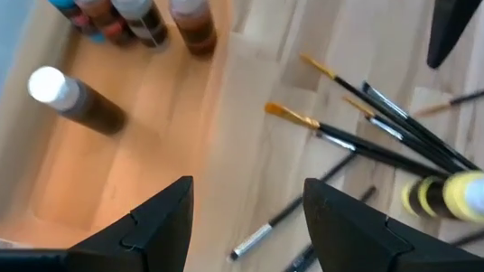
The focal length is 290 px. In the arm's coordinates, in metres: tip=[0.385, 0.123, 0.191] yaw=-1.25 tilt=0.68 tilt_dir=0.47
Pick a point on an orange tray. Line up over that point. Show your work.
Orange tray: pixel (32, 205)
Where the gripper would land: (256, 224)
Error right in the picture ≈ -0.229 m
Error up in the picture ≈ 0.020 m
Picture right, in the arm's axes = (cos(yaw), sin(yaw)) = (cos(-1.25), sin(-1.25)) = (0.315, -0.949)
Picture up, in the arm's axes = (-sin(yaw), cos(yaw)) = (0.949, 0.315)
Move = error right * picture right + error up * picture up = -0.229 * (0.315, -0.949) + 0.020 * (0.949, 0.315) = (-0.053, 0.224) m
Target = tip + move = (0.385, 0.123) + (-0.053, 0.224) = (0.332, 0.347) m
Distance to move = sqrt((-0.053)^2 + 0.224^2) = 0.230 m
Lined up already (within 0.02 m)? 0.230 >= 0.02, so no
